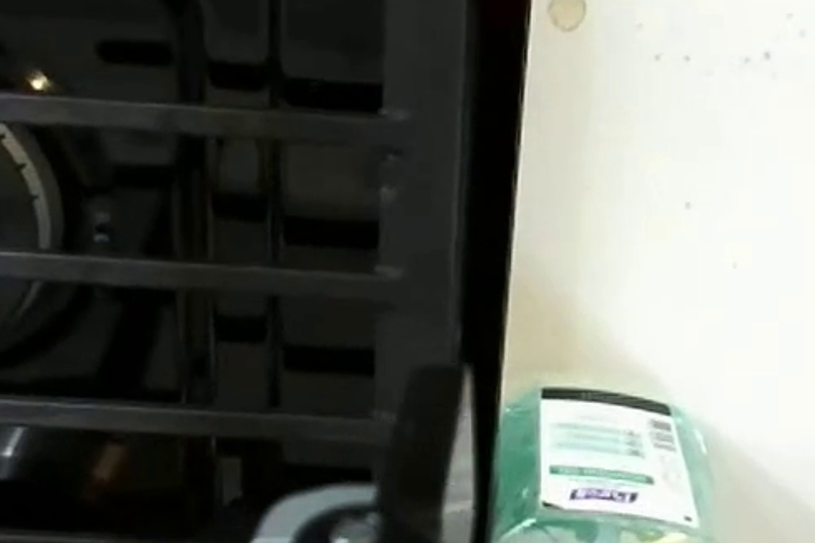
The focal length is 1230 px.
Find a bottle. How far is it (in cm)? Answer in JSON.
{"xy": [605, 475], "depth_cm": 37.1}
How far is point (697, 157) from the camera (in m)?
0.417
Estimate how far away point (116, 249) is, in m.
0.441
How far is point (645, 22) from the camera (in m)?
0.403
